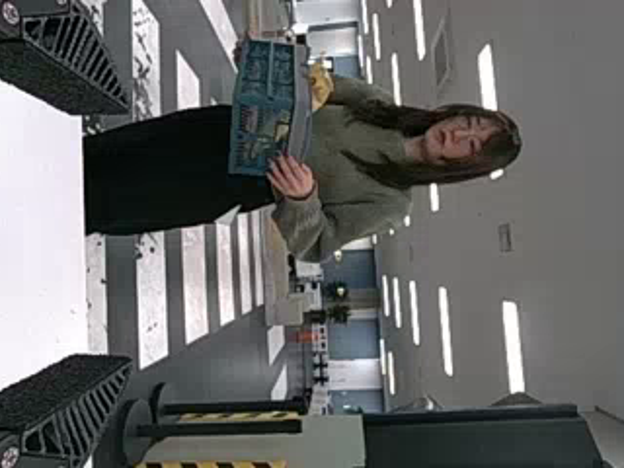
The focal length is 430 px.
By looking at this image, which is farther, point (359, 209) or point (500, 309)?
point (500, 309)

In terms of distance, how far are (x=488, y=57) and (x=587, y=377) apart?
9.548 feet

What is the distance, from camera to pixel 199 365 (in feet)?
10.808

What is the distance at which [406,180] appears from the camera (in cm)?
118.0

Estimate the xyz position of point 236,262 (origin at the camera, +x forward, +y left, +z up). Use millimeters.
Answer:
(4794, 862, -323)

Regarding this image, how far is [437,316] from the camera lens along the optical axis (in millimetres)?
6920

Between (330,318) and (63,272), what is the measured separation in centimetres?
1067.7

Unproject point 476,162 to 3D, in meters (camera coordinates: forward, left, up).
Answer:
(1.135, -0.430, 0.187)

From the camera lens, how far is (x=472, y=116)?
111.5 cm

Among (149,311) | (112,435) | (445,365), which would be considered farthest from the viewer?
(445,365)

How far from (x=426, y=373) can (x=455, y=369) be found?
6.615ft

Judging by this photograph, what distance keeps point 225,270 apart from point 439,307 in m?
3.802

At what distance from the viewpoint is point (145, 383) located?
2.350 metres

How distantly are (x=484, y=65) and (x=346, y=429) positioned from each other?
11.779 feet

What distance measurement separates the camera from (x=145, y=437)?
2.189m

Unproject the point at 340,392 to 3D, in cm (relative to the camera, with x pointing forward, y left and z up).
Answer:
(1067.4, -69.1, -399.1)

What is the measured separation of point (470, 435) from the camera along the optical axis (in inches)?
55.65

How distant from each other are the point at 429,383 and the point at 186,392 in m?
5.809

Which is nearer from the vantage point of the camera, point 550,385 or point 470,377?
point 550,385

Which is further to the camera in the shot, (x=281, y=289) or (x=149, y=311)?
(x=281, y=289)

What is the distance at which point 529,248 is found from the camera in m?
3.570

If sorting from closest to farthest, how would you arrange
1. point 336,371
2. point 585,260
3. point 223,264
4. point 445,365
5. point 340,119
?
point 340,119 → point 585,260 → point 223,264 → point 445,365 → point 336,371

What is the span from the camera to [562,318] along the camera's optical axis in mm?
3111
